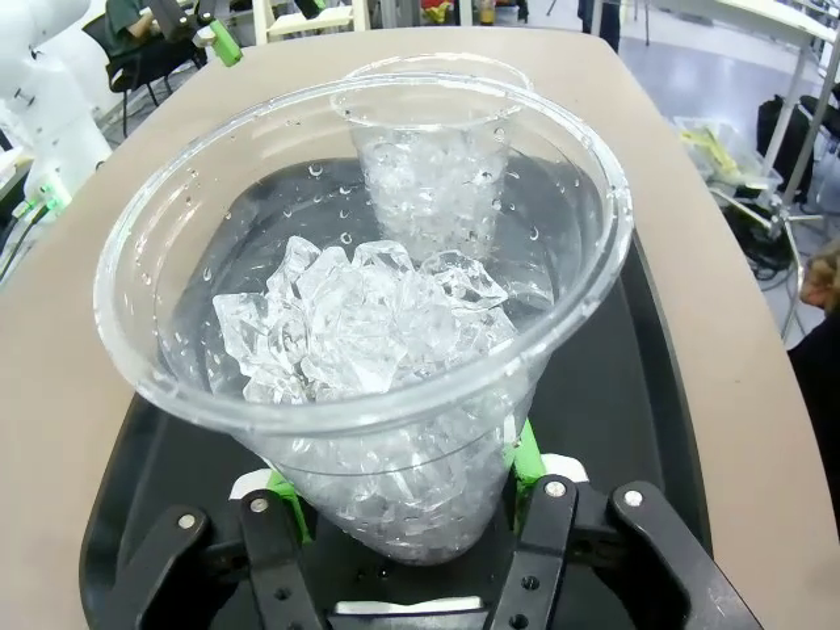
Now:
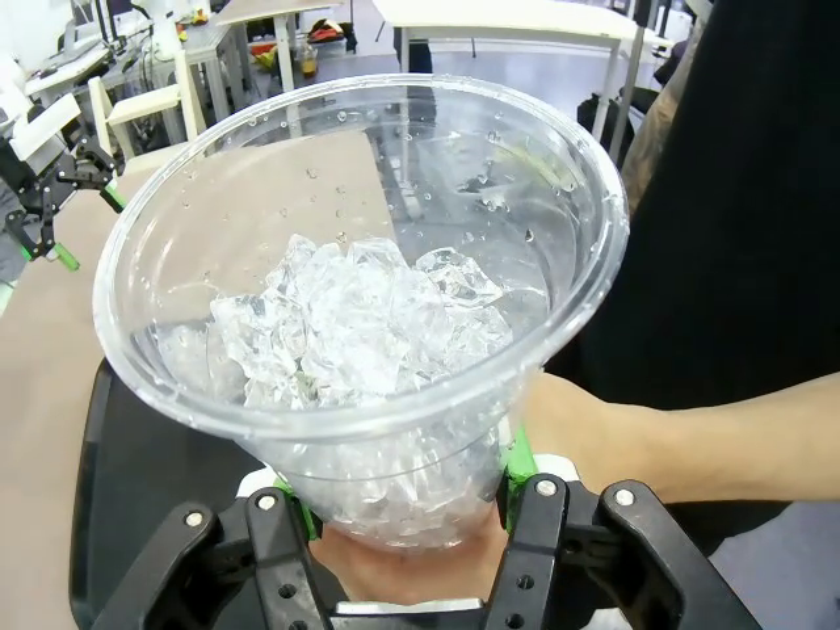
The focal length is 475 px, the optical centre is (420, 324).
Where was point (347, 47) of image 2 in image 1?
[518, 16]
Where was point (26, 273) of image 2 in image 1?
[156, 119]
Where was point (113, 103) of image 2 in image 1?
[276, 16]
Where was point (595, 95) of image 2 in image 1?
[778, 96]
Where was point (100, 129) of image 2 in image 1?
[259, 35]
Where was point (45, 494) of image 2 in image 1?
[97, 372]
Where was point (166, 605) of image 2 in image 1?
on the gripper
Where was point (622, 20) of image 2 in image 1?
[812, 21]
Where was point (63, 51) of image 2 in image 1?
out of view
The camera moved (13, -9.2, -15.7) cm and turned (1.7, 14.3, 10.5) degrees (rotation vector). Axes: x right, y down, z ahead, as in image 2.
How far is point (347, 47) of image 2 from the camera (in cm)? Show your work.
Same point in image 1: (518, 16)
Lens distortion: too large to triangulate
Depth by eye ~ 340.8 cm
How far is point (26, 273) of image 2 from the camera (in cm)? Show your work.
Same point in image 1: (156, 119)
Lens distortion: too large to triangulate
Depth by eye ~ 56.5 cm
